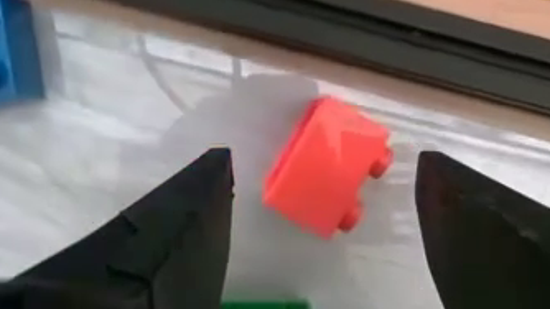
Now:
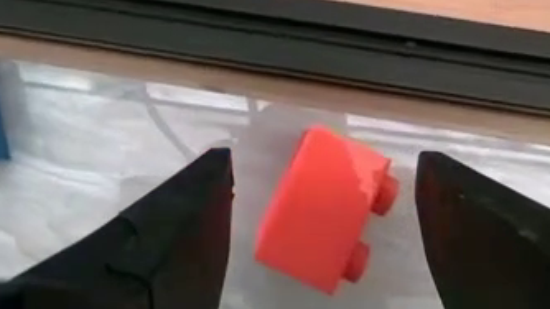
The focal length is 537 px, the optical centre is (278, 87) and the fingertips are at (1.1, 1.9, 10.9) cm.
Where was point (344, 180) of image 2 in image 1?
[345, 148]
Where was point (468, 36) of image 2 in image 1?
[468, 33]
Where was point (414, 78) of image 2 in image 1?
[415, 63]
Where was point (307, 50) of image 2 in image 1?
[321, 28]
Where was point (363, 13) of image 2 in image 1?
[375, 1]
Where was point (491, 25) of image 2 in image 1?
[491, 25]
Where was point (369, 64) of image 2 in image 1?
[376, 47]
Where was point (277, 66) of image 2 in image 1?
[292, 39]
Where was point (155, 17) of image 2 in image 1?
out of view
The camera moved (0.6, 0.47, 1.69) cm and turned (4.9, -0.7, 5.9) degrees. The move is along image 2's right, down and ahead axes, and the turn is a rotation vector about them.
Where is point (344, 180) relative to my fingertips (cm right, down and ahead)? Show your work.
Match in image 1: (345, 148)
Lens distortion: small
Without the rotation = (345, 148) rotated by (-4.9, 0.7, -5.9) degrees = (361, 187)
Parallax in x = 361 - 344 = 17 px
Pixels from centre = 361 - 278 = 83 px
Depth = (focal length * move right - pixels from centre * move ahead) / parallax = (537 * 0.6 - 83 * 1.69) / 17 = (322.2 - 140.27) / 17 = 181.93 / 17 = 10.7 cm
Right of the camera = (x - centre x) * depth / focal length = (344 - 278) * 10.7 / 537 = 1.3 cm
Down from the camera = (y - centre y) * depth / focal length = (180 - 87) * 10.7 / 537 = 1.9 cm
From the fingertips = (right, down, depth) - fingertips = (1.3, 1.9, 10.7) - (1.1, 1.9, 10.9) = (0.2, 0.0, -0.2) cm
Between the fingers? yes
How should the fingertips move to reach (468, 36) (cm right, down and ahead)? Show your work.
Match in image 1: (468, 33)
Lens distortion: small
Without the rotation = (468, 33) rotated by (-4.9, 0.7, -5.9) degrees = (470, 59)
Parallax in y = 59 - 36 = 23 px
Pixels from centre = 59 - 87 = -28 px
Depth = (focal length * move down - pixels from centre * move ahead) / parallax = (537 * 0.47 - (-28) * 1.69) / 23 = (252.39 - (-47.32)) / 23 = 299.71 / 23 = 13.0 cm
Right of the camera = (x - centre x) * depth / focal length = (468 - 278) * 13.0 / 537 = 4.6 cm
Down from the camera = (y - centre y) * depth / focal length = (36 - 87) * 13.0 / 537 = -1.2 cm
From the fingertips = (right, down, depth) - fingertips = (4.6, -1.2, 13.0) - (1.1, 1.9, 10.9) = (3.5, -3.1, 2.1) cm
Between the fingers? no
